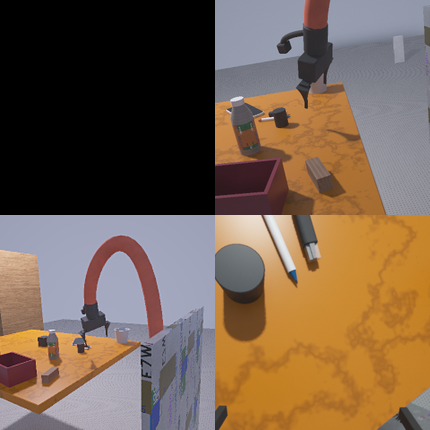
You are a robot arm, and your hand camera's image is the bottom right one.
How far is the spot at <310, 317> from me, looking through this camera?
Approx. 206 mm.
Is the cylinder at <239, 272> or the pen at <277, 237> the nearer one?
The cylinder.
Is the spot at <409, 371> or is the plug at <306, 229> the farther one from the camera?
The spot at <409, 371>.
